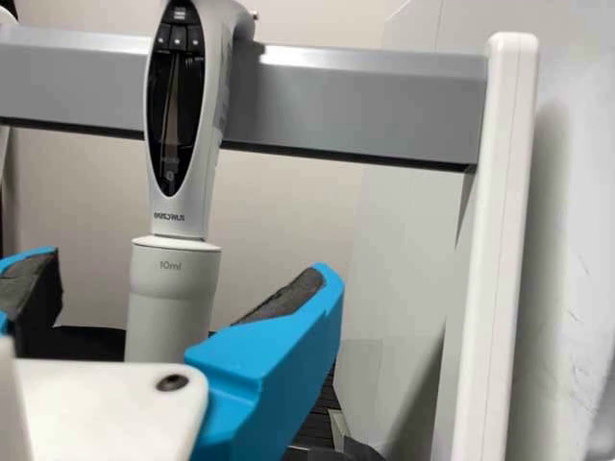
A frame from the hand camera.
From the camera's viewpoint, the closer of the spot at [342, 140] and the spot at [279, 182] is the spot at [342, 140].
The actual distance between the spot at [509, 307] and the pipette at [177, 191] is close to 14 cm.
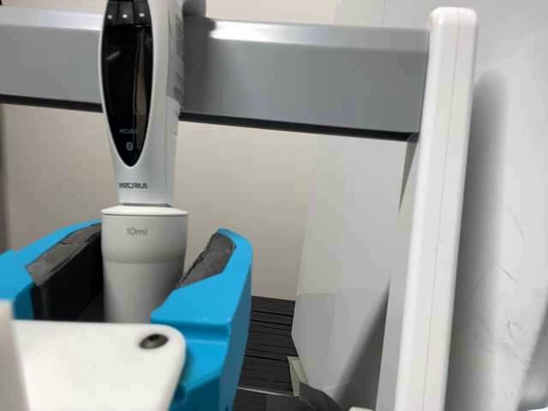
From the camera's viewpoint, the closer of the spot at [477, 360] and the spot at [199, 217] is the spot at [477, 360].
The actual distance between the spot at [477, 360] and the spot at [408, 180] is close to 10 cm.
